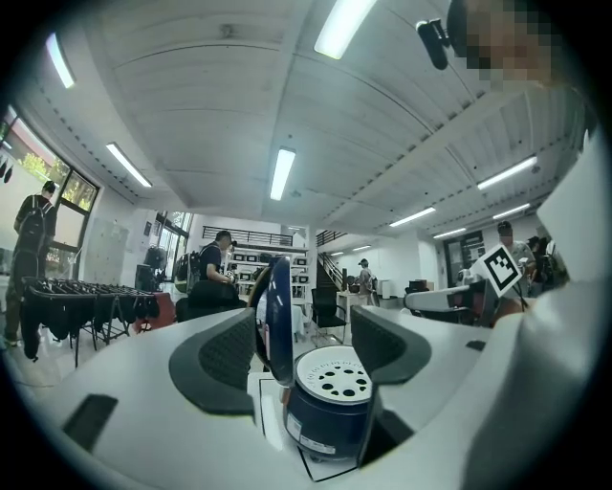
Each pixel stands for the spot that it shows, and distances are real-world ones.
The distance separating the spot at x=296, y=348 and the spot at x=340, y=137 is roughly 3.17 meters.
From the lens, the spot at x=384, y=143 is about 1.57 meters away.
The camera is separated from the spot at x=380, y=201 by 3.02 meters.
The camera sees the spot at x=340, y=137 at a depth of 1.58 meters.
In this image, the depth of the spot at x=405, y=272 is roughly 4.40 meters.
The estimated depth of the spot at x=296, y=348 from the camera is 2.02 meters.
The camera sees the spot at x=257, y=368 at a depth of 1.44 meters.
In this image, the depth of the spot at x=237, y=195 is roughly 2.93 meters.
